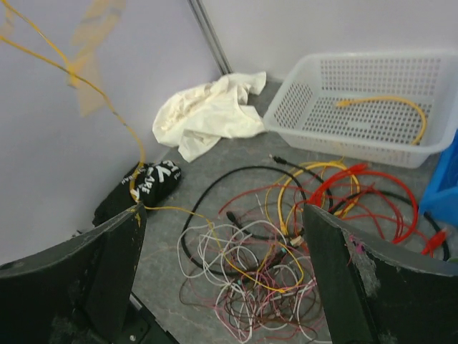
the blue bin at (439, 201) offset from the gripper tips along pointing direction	15.3 cm
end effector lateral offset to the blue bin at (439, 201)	32.0 cm right
